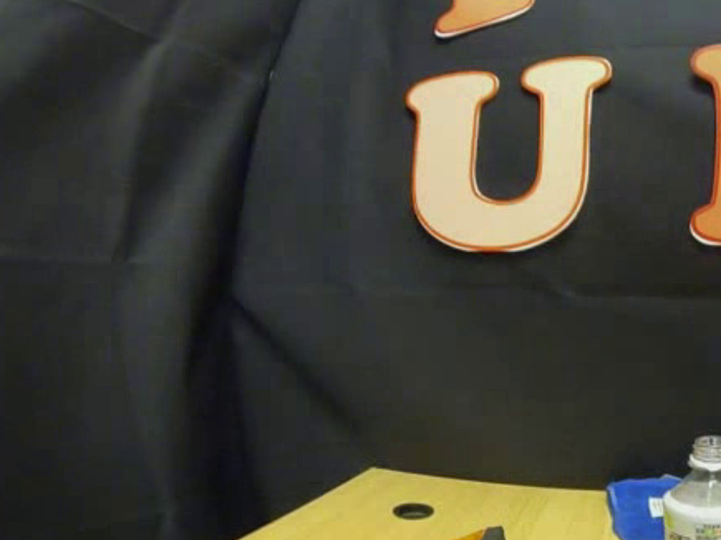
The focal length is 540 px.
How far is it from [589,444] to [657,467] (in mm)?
87

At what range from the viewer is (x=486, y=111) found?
621 mm

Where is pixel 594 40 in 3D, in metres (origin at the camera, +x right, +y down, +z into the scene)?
(0.247, -0.322, 0.542)

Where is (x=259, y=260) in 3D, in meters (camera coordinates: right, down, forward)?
(-0.160, -0.017, 0.820)

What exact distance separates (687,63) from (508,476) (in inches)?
23.83

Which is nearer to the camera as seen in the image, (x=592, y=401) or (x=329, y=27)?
(x=592, y=401)

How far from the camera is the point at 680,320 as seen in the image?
474mm

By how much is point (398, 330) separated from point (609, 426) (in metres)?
0.29

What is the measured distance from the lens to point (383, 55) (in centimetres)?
73.5

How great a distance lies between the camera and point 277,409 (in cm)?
80.3

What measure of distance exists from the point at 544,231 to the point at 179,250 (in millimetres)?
537

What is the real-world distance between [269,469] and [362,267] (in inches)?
16.40

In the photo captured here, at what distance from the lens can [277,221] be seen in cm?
80.7

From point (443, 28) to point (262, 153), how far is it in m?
0.34

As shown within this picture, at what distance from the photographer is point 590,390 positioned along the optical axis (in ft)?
1.73

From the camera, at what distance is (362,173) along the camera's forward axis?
0.72 meters

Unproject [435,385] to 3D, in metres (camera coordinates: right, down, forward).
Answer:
(0.087, 0.159, 0.637)

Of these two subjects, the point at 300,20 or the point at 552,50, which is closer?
the point at 552,50

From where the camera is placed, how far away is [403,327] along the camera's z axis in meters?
0.66

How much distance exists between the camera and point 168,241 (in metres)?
0.78

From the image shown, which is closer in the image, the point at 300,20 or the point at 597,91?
the point at 597,91
